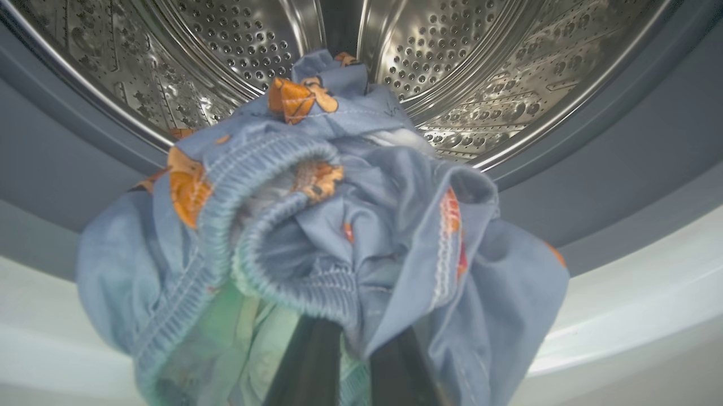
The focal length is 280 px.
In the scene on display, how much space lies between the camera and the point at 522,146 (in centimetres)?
15.3

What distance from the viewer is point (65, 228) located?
9.8cm

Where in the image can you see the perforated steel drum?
(480, 68)

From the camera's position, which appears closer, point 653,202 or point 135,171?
point 653,202

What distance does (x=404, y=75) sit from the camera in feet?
1.272

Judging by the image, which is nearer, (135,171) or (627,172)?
(627,172)

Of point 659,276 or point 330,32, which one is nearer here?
point 659,276

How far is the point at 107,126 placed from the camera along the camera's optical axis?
137 mm

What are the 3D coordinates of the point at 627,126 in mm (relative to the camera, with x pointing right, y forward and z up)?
(112, 112, 39)

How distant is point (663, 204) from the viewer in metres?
0.098

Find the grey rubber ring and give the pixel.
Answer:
(621,140)

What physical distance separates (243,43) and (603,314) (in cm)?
46.5

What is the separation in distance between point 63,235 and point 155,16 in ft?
1.187

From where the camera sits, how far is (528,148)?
0.150 meters

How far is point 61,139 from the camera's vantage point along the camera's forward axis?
0.369 feet

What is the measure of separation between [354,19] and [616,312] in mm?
392

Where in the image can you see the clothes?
[339,226]

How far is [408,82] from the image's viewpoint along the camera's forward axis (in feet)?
1.286

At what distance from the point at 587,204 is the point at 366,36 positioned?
1.131 ft

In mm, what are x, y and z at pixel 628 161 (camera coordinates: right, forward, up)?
(109, 109, 23)
